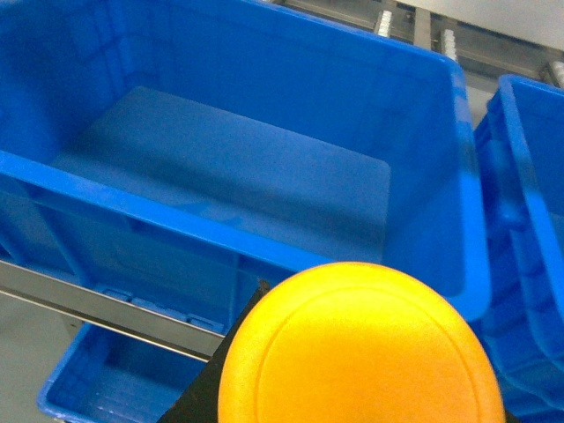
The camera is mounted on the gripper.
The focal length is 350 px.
The yellow button located at (361,348) appears at a camera distance of 6 cm.
Measured from the camera, the spot at pixel (107,129) is 45 cm away.
The estimated depth of the spot at pixel (308,27) from the camera is 39 cm.
Behind the spot at pixel (537,337), at a greater camera distance, sits the spot at pixel (520,166), by 7 cm.
